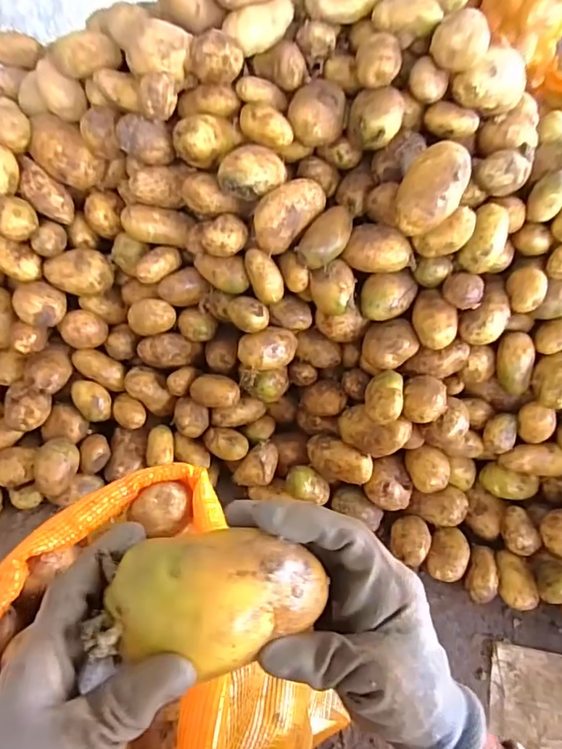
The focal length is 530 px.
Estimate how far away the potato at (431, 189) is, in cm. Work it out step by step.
Edge pixels: (456, 142), (407, 236)
Physical size ≈ 14.4 cm
Size in pixels = √((456 - 407)² + (236 - 142)²) = 106 px
Depth = focal length · physical size / size in pixels = 530 · 14.4 / 106 = 72.0 cm
